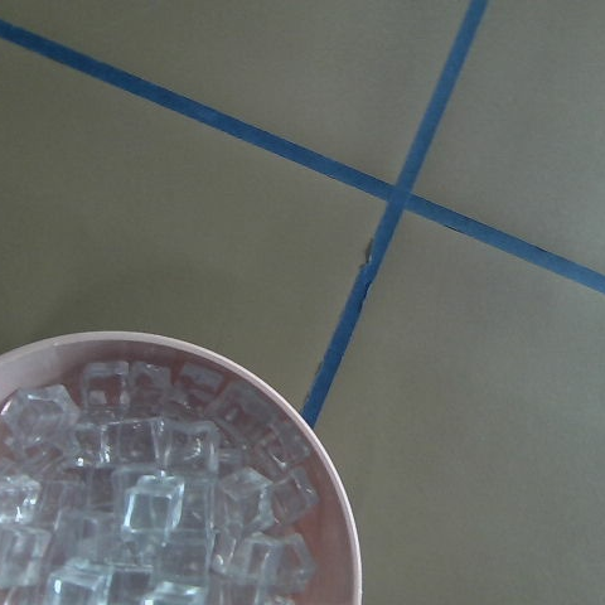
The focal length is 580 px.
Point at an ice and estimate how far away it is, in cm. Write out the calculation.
Location: (10, 497)
Edges: (10, 475), (10, 521)
Size in the image = 521 − 475 = 46 px
Actual size ≈ 2.0 cm
Distance from the camera = focal length × actual size / size in the image = 580 × 2.0 / 46 = 25.2 cm
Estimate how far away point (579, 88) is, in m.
0.351
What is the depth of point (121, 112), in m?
0.339
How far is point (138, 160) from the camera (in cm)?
33.8
